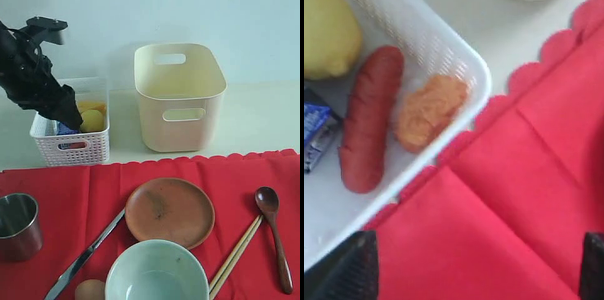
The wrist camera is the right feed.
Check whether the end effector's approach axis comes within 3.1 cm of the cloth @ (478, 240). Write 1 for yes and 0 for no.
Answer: 0
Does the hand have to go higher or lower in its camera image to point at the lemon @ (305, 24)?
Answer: up
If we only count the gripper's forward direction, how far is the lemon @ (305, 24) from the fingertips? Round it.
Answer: 13 cm
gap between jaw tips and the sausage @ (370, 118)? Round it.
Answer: 15 cm
